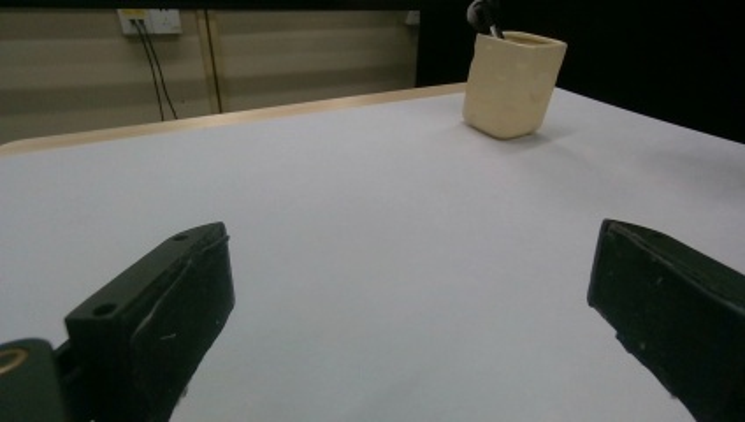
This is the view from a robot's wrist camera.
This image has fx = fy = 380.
To pick up the cream square cup at (515, 65), how wide is it across?
96 mm
